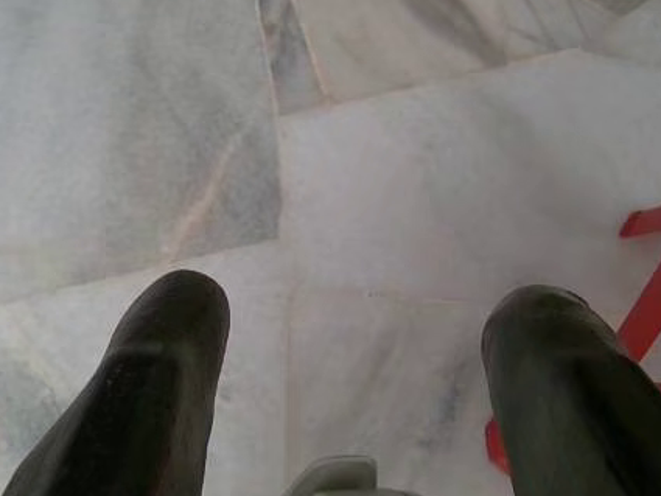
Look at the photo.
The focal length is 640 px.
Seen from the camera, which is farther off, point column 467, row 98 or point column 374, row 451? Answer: point column 467, row 98
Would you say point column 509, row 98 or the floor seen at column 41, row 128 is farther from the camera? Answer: point column 509, row 98
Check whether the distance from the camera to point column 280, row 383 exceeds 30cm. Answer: Yes.
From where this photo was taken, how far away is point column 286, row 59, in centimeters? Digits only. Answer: 68.9
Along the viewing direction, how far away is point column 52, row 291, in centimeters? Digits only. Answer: 57.2
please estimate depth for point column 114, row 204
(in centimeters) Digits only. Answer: 60.7
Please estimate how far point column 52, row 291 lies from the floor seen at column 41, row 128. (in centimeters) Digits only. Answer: 16.4
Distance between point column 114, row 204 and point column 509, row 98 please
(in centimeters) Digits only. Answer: 45.2
